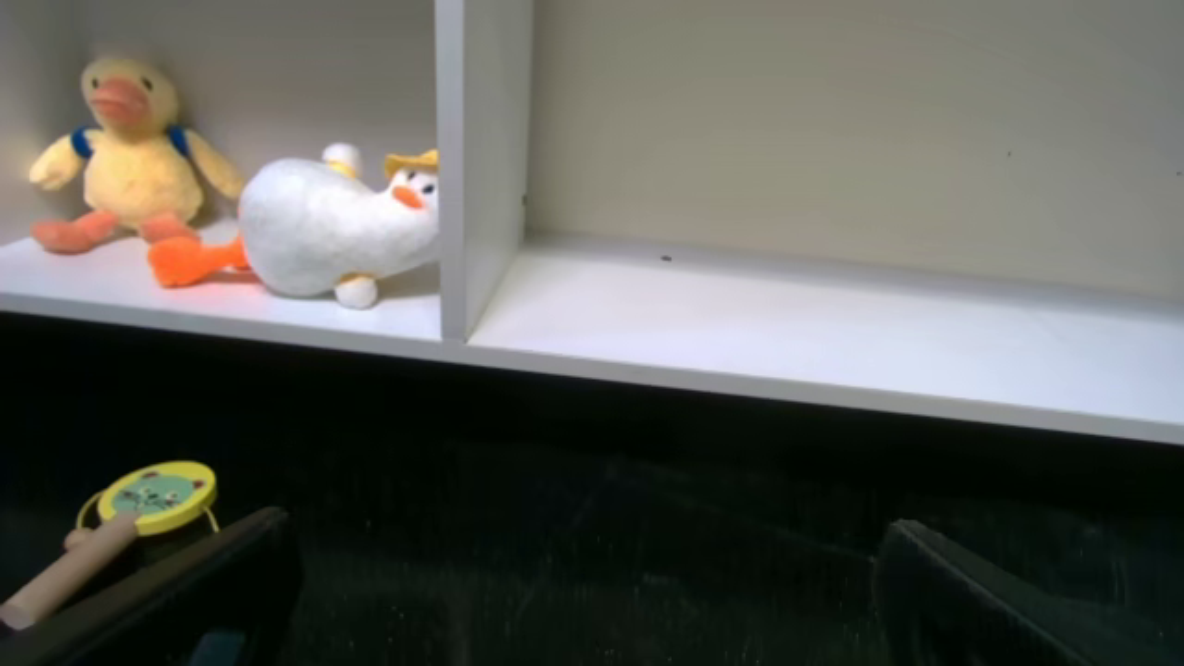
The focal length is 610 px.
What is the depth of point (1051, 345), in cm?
38.0
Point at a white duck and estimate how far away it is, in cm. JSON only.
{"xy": [335, 234], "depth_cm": 30.8}
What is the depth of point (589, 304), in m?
0.37
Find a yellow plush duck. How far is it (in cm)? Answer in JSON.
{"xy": [137, 154], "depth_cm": 38.0}
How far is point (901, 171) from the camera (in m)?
0.45
